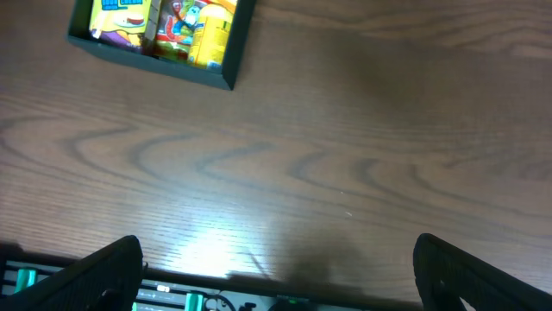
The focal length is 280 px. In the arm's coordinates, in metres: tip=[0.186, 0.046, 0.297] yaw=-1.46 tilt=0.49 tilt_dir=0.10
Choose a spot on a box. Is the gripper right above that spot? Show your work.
Box: pixel (221, 80)
Spot straight below the gripper: (273, 191)
Error right in the picture ≈ -0.070 m
Error up in the picture ≈ 0.149 m
Picture right, in the arm's axes = (cos(yaw), sin(yaw)) = (cos(-1.46), sin(-1.46)) = (0.111, -0.994)
Picture up, in the arm's axes = (-sin(yaw), cos(yaw)) = (0.994, 0.111)
Move = error right × picture right + error up × picture up = -0.070 × (0.111, -0.994) + 0.149 × (0.994, 0.111) = (0.140, 0.086) m
Goal = tip + move = (0.186, 0.046) + (0.140, 0.086) = (0.326, 0.132) m
Length of the move = √(0.140² + 0.086²) = 0.164 m
Lined up (within 0.02 m)? 0.164 ≥ 0.02, so no
